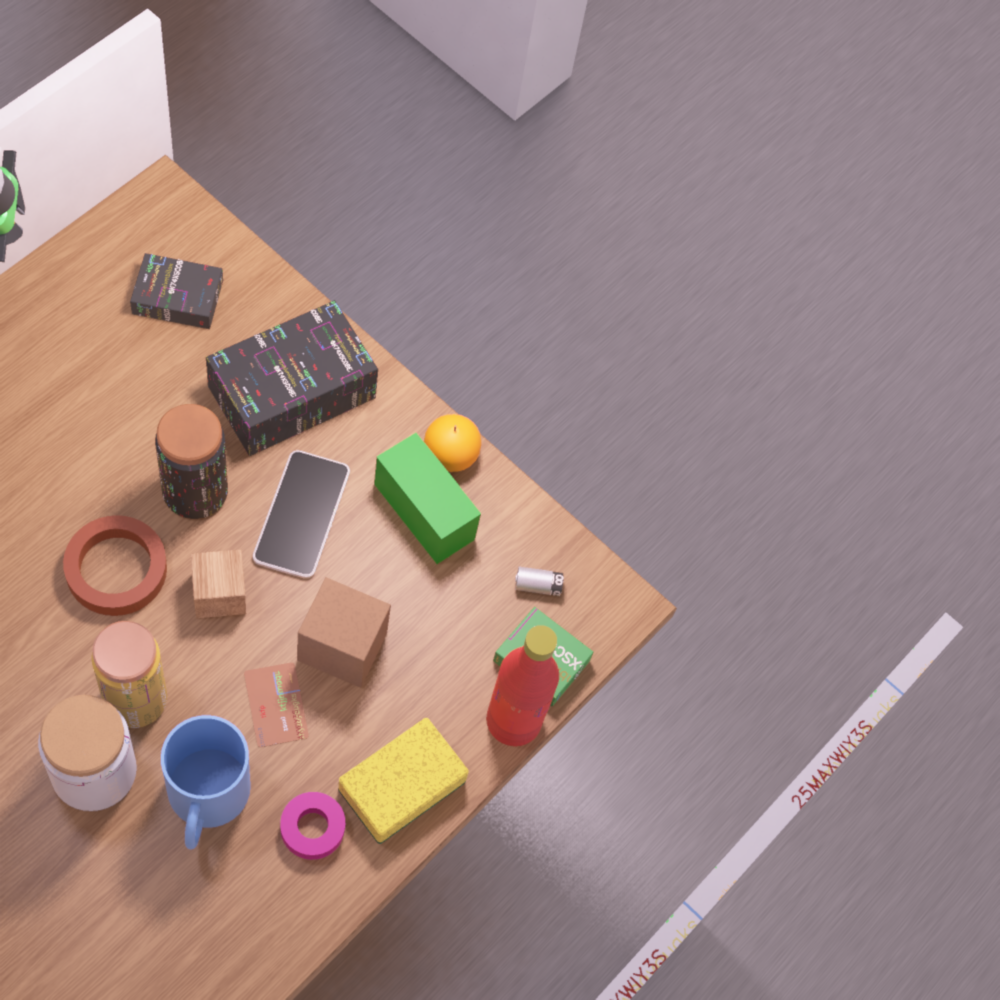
Operator: Which one's nearer, the card at pixel x=276, y=704 or the point at x=335, y=286?
Robot: the card at pixel x=276, y=704
Operator: What's the depth to the sponge at pixel x=402, y=780?
Robot: roughly 1.83 metres
Operator: How far does the camera sit from the jar at pixel x=192, y=461?
Robot: roughly 1.85 metres
Operator: Which of these is closer to the viewer: the point at x=478, y=97 or the point at x=401, y=773?
Robot: the point at x=401, y=773
